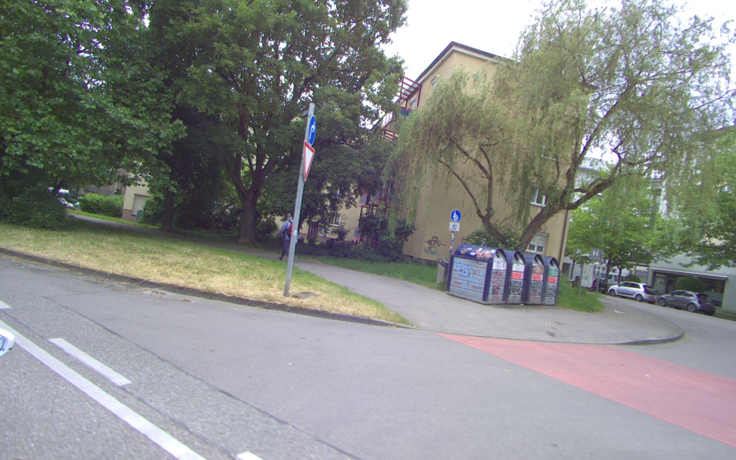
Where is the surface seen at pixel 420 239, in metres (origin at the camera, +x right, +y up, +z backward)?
(3.06, 0.03, -22.92)

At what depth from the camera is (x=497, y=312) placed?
33.9 feet

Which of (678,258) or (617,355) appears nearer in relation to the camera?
(617,355)

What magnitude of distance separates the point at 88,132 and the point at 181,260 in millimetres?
6983

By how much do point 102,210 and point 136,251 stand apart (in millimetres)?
40203

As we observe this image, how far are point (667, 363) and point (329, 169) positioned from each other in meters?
13.2

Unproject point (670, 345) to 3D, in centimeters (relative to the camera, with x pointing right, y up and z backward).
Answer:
(805, -271, -1012)

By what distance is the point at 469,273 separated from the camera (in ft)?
38.5

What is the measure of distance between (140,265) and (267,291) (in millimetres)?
3572

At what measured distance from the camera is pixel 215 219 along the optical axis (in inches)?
1276

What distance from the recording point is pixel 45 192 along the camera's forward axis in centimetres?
1483

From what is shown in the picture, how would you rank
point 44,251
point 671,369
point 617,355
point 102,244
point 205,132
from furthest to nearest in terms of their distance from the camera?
point 205,132, point 102,244, point 44,251, point 617,355, point 671,369

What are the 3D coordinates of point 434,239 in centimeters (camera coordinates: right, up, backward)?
(385, 7, -2240)

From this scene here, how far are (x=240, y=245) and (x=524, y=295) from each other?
15432 mm

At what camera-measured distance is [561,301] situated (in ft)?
46.7

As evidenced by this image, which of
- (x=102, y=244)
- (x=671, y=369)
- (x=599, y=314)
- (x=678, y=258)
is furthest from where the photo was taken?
(x=678, y=258)

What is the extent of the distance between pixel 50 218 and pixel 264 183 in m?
9.53

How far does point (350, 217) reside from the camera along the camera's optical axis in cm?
4243

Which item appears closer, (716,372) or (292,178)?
(716,372)

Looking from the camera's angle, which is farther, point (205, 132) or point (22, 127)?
point (205, 132)

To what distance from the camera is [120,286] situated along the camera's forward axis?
741 centimetres

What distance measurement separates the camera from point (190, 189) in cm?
2663

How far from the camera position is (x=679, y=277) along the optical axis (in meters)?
31.6
